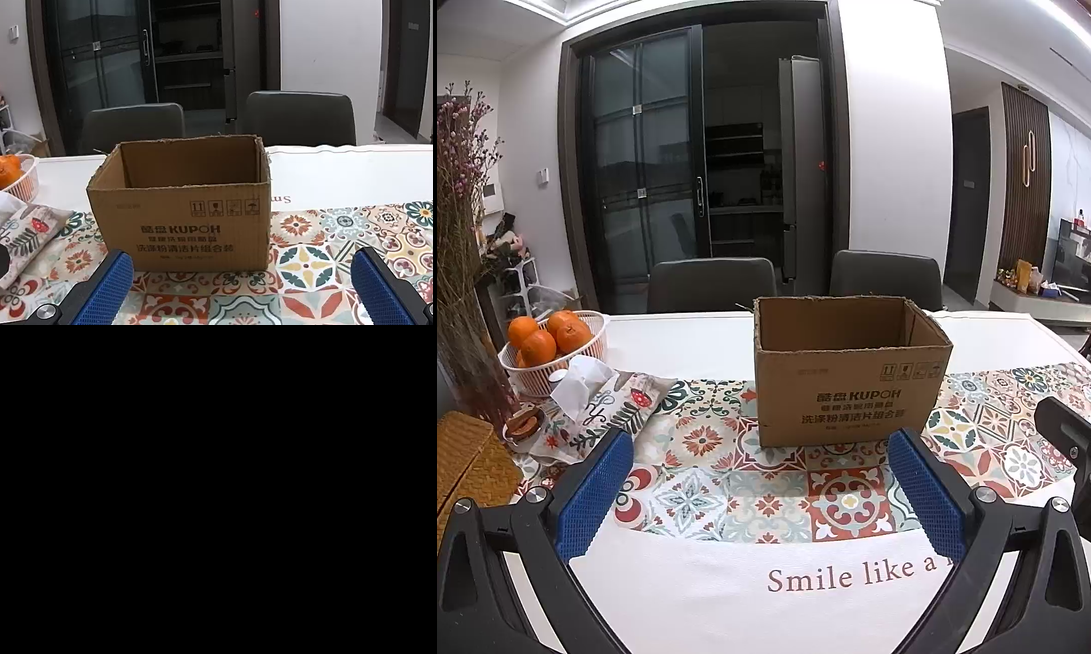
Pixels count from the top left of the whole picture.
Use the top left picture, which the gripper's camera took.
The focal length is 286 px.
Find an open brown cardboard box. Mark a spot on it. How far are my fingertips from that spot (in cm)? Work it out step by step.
Where the fingertips would meet: at (242, 249), depth ≈ 12.9 cm
Open brown cardboard box: at (183, 206), depth ≈ 33.3 cm
Forward = object depth − fingertip depth = 33.3 − 12.9 = 20.4 cm
Right of the fingertips ≈ -6.9 cm
Down from the fingertips ≈ 0.5 cm
Straight-line distance = √(forward² + right² + down²) = √(20.4² + (-6.9)² + 0.5²) = 21.5 cm
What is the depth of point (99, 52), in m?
1.500
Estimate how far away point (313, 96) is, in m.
0.912
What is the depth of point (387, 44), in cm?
316.0
